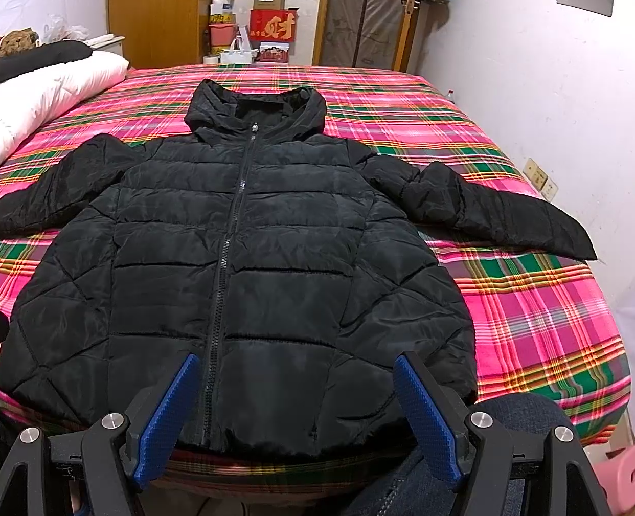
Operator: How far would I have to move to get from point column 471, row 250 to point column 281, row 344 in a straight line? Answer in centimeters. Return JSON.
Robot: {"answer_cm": 31.9}
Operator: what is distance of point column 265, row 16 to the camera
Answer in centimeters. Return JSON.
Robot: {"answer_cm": 209.1}
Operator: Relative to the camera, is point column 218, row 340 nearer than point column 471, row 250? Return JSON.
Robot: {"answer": true}
